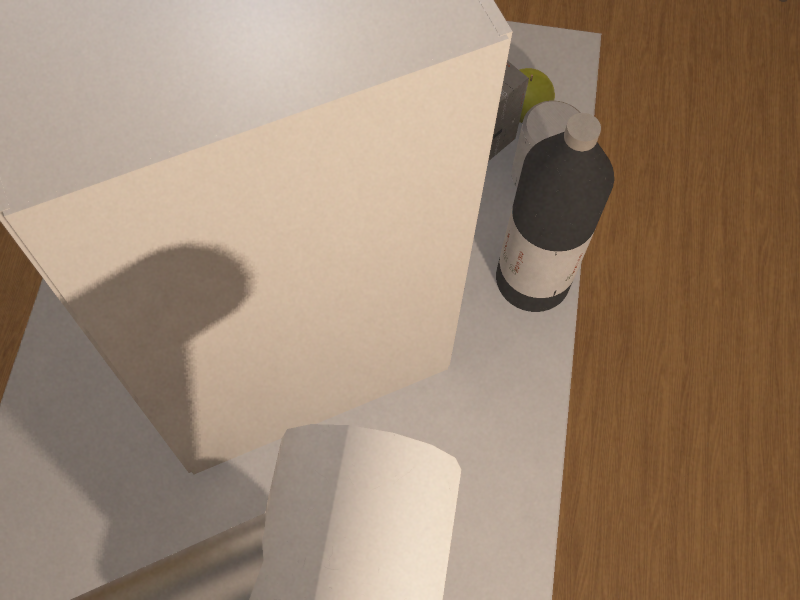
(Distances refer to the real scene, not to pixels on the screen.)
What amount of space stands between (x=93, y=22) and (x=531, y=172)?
1.510 feet

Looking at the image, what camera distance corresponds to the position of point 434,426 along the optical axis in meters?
1.064

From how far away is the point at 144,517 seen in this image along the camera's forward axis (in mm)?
1018

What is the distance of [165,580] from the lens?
0.518 m

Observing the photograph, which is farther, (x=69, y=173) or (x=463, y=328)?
(x=463, y=328)

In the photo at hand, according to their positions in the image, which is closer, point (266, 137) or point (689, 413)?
point (266, 137)

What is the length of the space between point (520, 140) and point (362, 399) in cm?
34.7

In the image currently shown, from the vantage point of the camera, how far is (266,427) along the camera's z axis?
1.002m

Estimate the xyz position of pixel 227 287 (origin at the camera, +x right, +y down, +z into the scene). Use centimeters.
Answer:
(-12.3, -0.9, 69.5)

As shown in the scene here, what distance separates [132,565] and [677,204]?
160.2cm

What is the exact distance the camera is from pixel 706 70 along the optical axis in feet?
7.798

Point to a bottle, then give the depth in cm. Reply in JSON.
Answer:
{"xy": [554, 215], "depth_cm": 91.6}

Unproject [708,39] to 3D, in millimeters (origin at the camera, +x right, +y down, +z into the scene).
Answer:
(767, -648, 2415)

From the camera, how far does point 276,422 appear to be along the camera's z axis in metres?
1.002

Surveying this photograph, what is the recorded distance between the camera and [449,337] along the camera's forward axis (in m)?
0.998

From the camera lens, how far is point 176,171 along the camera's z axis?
546mm

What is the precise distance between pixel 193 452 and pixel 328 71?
531 mm

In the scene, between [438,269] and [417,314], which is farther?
[417,314]
